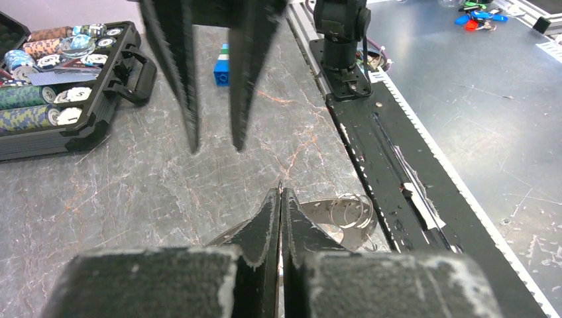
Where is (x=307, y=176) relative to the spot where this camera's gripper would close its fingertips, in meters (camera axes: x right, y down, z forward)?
(0.034, 0.005, 0.258)

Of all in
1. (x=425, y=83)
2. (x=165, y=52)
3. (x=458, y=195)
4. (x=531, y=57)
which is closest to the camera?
(x=165, y=52)

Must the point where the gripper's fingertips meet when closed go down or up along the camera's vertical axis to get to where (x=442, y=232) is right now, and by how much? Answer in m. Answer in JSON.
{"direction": "down", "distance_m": 0.069}

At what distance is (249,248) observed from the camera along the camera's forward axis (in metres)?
0.077

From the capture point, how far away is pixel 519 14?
0.657m

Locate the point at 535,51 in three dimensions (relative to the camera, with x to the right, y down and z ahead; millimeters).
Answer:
(501, -218, 569)

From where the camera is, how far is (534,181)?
0.385 meters

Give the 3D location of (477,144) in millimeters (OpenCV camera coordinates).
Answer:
(290, -24, 430)

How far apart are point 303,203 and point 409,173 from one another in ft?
0.516

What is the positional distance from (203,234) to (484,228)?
34.6cm

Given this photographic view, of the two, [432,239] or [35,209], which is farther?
[35,209]

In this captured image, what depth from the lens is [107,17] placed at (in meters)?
0.683

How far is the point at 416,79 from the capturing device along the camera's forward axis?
0.532 m

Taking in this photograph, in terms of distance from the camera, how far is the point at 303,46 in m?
0.618

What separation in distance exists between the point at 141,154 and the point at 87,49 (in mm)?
259

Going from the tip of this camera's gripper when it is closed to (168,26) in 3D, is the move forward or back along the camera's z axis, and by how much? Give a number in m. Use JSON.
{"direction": "back", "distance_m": 0.030}

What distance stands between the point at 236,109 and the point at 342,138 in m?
0.325

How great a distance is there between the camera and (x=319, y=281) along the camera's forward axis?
0.105ft

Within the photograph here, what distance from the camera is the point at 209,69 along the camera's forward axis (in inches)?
22.85

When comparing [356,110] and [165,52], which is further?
[356,110]

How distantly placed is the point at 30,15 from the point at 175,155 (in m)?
0.565

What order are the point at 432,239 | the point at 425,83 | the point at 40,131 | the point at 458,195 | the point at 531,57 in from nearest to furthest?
the point at 432,239
the point at 458,195
the point at 40,131
the point at 425,83
the point at 531,57

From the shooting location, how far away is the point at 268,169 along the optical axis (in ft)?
1.372

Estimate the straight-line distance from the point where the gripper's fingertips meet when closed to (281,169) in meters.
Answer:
0.268

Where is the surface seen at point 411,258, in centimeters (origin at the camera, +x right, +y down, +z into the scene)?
(1.5, 1.1, 3.3)

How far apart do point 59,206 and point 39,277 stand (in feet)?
0.319

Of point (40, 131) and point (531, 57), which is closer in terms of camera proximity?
point (40, 131)
